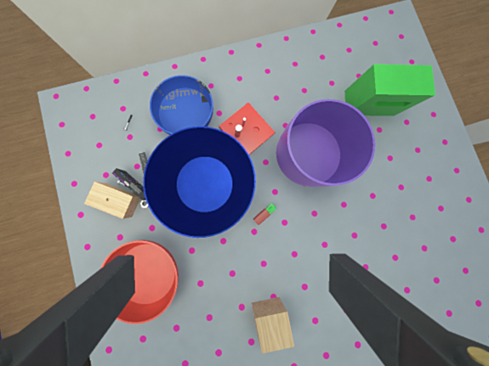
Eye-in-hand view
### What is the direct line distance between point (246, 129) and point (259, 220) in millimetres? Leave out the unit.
159

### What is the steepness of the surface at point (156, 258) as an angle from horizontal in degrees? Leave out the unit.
0

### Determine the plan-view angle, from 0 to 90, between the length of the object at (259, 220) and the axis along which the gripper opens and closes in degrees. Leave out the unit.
40

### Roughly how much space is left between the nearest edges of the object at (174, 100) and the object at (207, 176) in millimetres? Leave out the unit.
14

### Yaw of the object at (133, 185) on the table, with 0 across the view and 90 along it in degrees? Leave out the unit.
40

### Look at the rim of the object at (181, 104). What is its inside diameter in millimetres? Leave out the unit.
100

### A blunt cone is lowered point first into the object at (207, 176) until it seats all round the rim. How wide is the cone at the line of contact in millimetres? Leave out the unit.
152

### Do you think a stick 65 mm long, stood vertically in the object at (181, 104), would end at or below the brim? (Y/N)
N

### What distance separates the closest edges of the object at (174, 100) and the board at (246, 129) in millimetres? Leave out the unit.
16

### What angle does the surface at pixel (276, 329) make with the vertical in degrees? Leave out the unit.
90

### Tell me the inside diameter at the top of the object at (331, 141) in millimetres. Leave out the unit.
118

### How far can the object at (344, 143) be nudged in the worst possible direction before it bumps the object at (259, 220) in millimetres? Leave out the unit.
52

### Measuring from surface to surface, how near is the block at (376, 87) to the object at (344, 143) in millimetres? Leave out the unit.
41

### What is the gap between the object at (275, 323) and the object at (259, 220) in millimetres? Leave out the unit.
121

